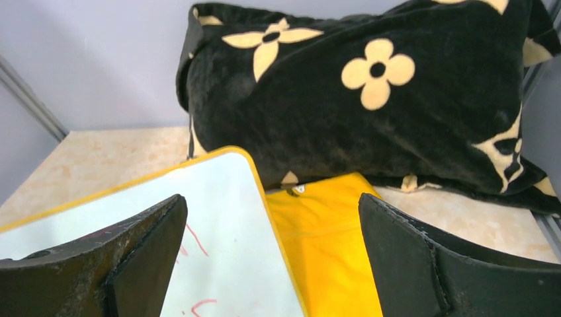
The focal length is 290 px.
**Relative to the gripper, how far over to the left or right is the board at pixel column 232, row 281?
(a) right 5.3 centimetres (b) left 5.3 centimetres**
b

**How far is the board in front of your fingers, counting only the direction they point?
(a) 1.3 centimetres (b) 2.8 centimetres**
b

